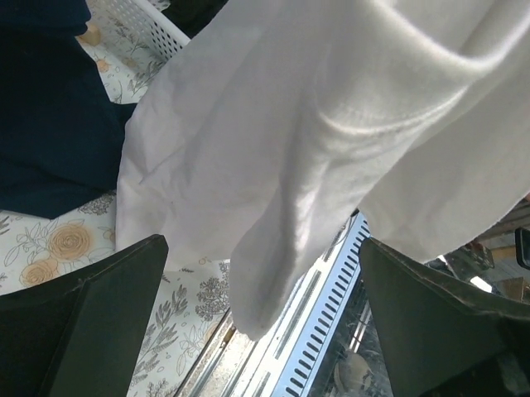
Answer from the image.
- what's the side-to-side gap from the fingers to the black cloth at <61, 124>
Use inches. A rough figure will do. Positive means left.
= +8
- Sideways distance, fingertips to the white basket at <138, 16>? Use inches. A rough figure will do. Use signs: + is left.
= +6
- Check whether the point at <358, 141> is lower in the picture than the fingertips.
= no
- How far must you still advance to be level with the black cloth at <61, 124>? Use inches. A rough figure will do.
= 7
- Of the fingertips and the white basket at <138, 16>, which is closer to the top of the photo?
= the white basket at <138, 16>
